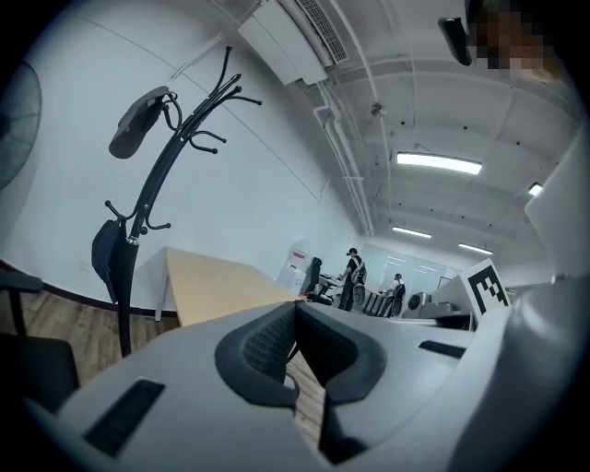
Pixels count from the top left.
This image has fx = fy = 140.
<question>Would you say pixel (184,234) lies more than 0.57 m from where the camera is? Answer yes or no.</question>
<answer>yes</answer>
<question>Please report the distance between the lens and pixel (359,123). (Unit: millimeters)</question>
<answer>Pixel (359,123) sits about 2143 mm away.</answer>
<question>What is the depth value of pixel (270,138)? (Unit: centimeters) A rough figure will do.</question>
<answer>It's roughly 152 cm from the lens.</answer>
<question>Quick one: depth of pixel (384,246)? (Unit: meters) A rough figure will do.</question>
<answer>4.43 m.</answer>
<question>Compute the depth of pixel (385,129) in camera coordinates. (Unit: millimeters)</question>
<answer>Maybe 1973 mm.</answer>
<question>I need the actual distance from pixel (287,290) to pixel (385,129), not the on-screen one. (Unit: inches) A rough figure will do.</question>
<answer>About 125 in, straight-line.</answer>
